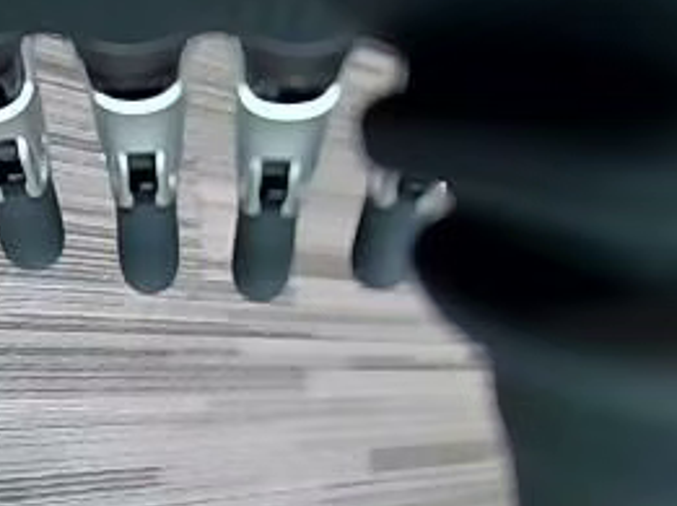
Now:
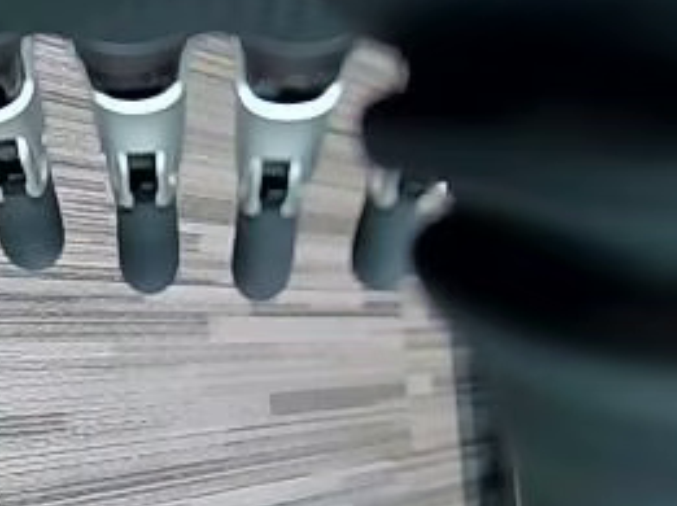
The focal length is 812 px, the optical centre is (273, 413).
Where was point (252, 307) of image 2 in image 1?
[348, 360]
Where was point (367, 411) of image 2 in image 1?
[472, 465]
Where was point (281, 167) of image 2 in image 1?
on the gripper
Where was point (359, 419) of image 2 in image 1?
[464, 473]
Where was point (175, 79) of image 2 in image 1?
on the gripper
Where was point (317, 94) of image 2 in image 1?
on the gripper
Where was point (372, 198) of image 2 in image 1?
on the gripper
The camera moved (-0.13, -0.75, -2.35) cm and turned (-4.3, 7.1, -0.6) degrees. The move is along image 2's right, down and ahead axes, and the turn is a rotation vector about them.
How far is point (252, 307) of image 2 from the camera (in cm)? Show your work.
Same point in image 1: (348, 360)
Lens distortion: small
Corrected for the turn = (348, 360) rotated by (4.3, -7.1, 0.6) degrees = (248, 299)
Disparity in y = 299 - 307 = -8 px, too small to triangulate
Depth ≈ 90.9 cm
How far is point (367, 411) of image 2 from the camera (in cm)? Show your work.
Same point in image 1: (472, 465)
Lens distortion: small
Corrected for the turn = (472, 465) rotated by (4.3, -7.1, 0.6) degrees = (367, 405)
Disparity in y = 405 - 411 = -6 px, too small to triangulate
Depth ≈ 105.5 cm
